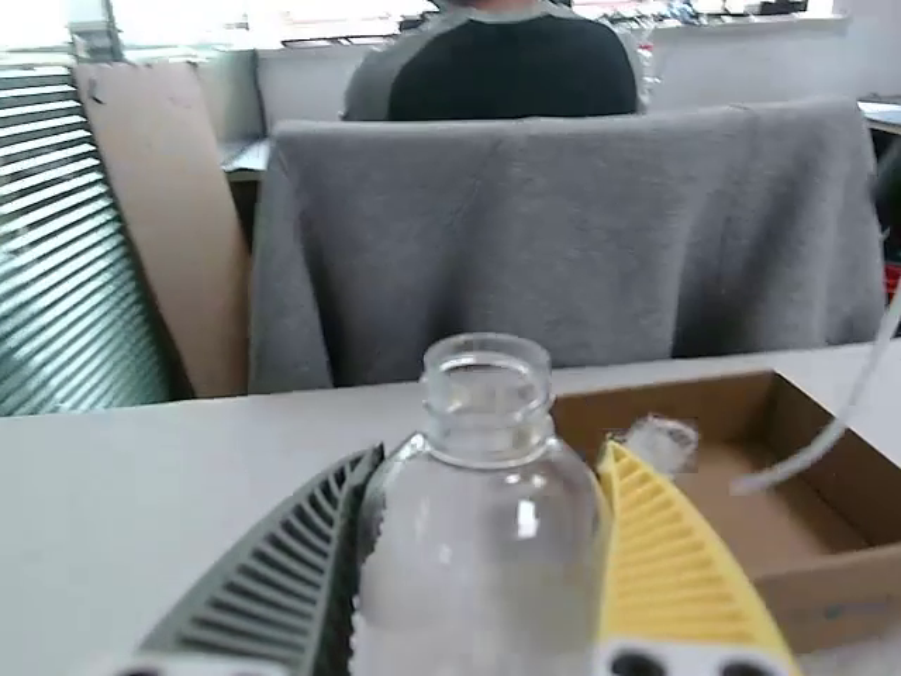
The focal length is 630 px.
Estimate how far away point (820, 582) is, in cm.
25.4
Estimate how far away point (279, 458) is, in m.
0.419
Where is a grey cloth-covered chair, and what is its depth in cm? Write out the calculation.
Pixel: (563, 240)
Opposite edges: (253, 260), (872, 212)
Size in pixels = √((872 − 253)² + (260 − 212)²) = 621 px
Actual size ≈ 49.5 cm
Distance from the camera = focal length × actual size / size in pixels = 630 × 49.5 / 621 = 50.2 cm
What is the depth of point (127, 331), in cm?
97.5
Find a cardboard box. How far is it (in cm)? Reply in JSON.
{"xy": [746, 493], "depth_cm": 36.0}
